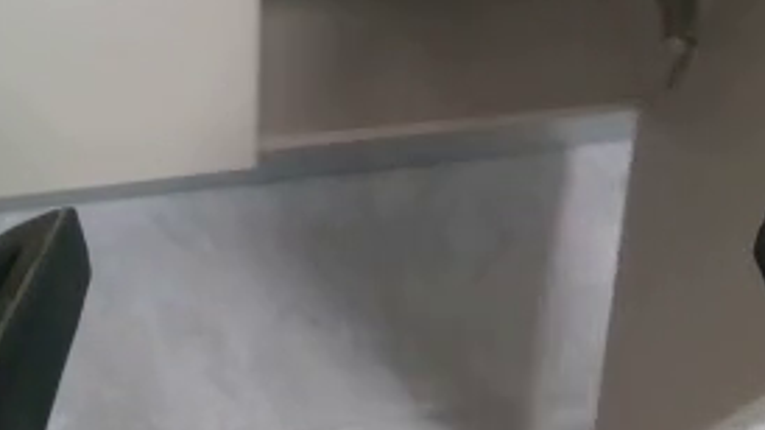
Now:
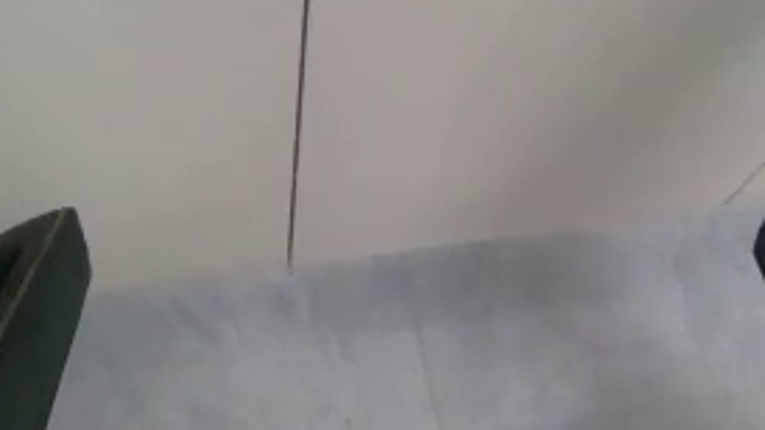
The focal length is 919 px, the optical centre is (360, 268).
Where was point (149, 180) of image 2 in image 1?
[123, 57]
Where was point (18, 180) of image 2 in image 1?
[5, 49]
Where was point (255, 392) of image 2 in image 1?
[227, 294]
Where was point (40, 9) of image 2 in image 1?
out of view
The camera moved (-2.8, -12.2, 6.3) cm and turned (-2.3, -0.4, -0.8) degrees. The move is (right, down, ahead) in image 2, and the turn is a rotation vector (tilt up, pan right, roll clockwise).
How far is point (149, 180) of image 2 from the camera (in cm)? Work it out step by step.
In image 1: (123, 57)
Lens distortion: small
Corrected for the turn = (123, 57) rotated by (2.3, 0.4, 0.8) degrees = (131, 15)
Parallax in y = 15 - 180 = -165 px
Pixels from centre = 15 - 268 = -253 px
Depth = (focal length * move down - pixels from centre * move ahead) / parallax = (919 * (-12.2) - (-253) * 6.3) / (-165) = (-11211.8 - (-1593.9)) / (-165) = -9617.9 / (-165) = 58.3 cm
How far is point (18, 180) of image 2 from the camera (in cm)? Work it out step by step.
In image 1: (5, 49)
Lens distortion: small
Corrected for the turn = (5, 49) rotated by (2.3, 0.4, 0.8) degrees = (12, 5)
Parallax in y = 5 - 180 = -175 px
Pixels from centre = 5 - 268 = -263 px
Depth = (focal length * move down - pixels from centre * move ahead) / parallax = (919 * (-12.2) - (-263) * 6.3) / (-175) = (-11211.8 - (-1656.9)) / (-175) = -9554.9 / (-175) = 54.6 cm
